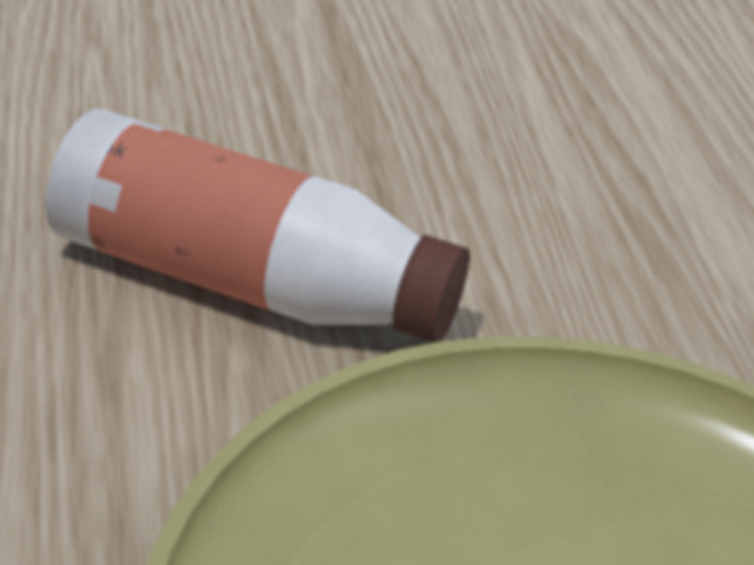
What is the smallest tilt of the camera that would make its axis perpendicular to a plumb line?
40°.
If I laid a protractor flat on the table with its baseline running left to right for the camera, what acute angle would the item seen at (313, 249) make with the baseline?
22°.
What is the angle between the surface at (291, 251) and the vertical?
34°.
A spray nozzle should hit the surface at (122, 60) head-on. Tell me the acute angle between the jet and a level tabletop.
90°.
